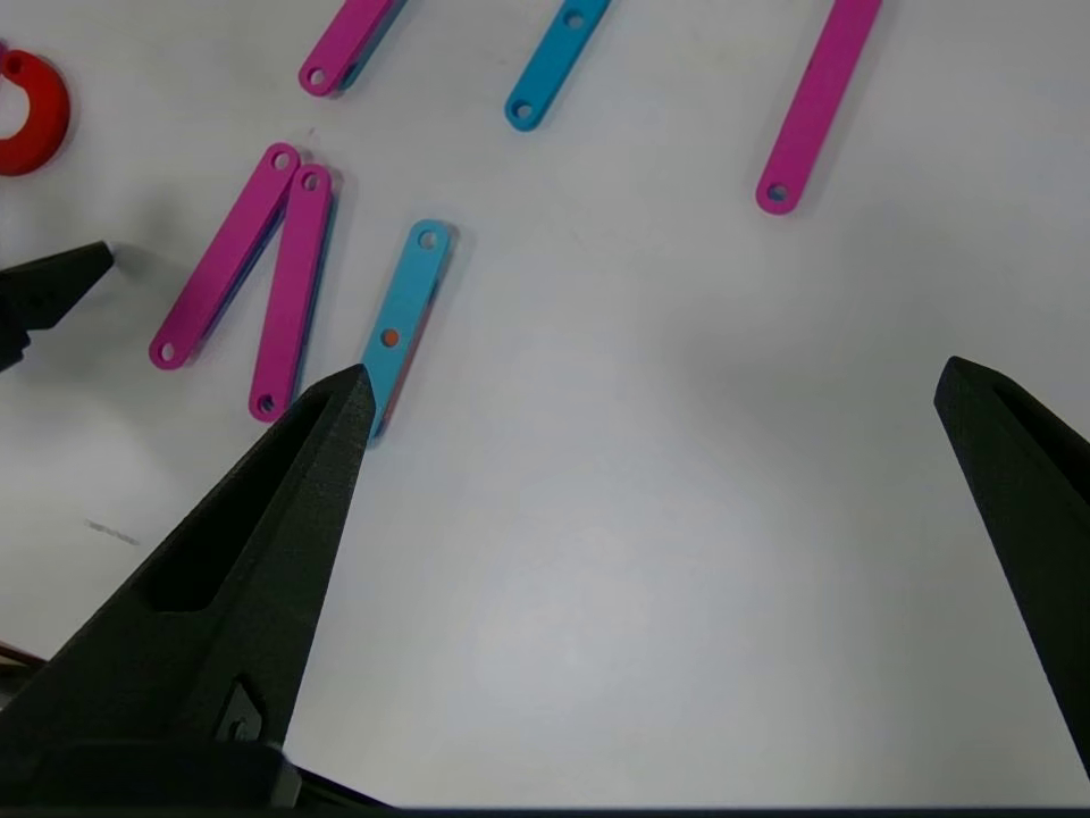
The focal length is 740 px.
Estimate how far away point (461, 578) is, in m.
0.35
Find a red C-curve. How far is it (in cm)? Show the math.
Position in the image: (40, 111)
Opposite edges: (9, 176), (46, 59)
Apparent size = √((46 − 9)² + (176 − 59)²) = 123 px
True size ≈ 6.6 cm
Depth = focal length × true size / apparent size = 740 × 6.6 / 123 = 39.7 cm
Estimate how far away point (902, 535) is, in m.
0.32
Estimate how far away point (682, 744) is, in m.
0.33
